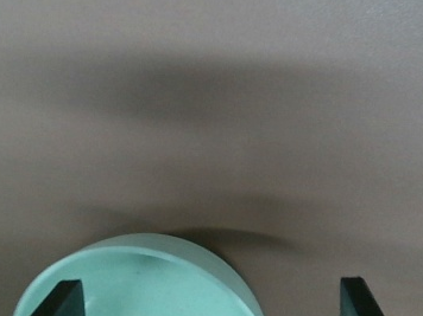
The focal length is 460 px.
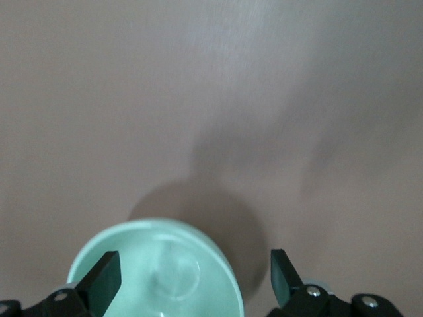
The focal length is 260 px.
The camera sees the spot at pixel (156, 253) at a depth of 226 mm.
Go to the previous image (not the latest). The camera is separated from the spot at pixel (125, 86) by 250 mm.
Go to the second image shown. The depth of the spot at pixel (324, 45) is 207 mm.
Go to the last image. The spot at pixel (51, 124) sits 242 mm from the camera.
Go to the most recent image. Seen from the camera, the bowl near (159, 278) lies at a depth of 229 mm.
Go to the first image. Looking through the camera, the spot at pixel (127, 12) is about 238 mm away.
